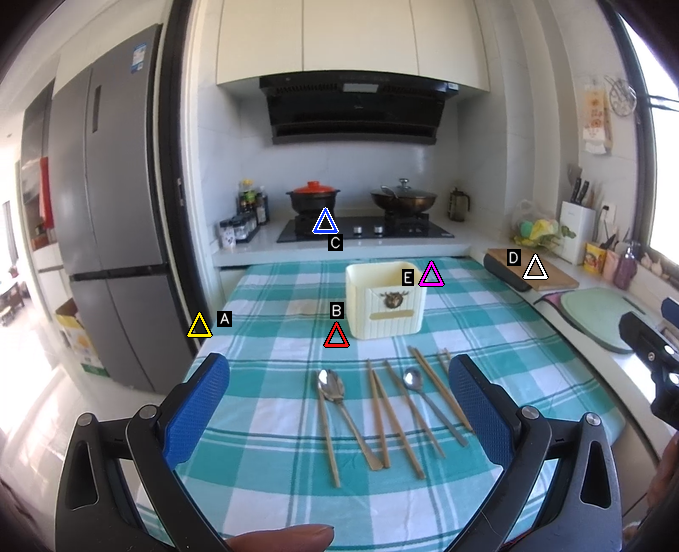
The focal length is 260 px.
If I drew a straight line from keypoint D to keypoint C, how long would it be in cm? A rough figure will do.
Roughly 88 cm.
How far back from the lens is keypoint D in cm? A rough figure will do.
I'd estimate 69 cm.
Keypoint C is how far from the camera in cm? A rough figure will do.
Looks like 115 cm.
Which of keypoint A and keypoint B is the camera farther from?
Keypoint A.
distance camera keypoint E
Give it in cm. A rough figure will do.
Somewhere near 86 cm.
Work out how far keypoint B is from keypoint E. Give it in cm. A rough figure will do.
Around 45 cm.
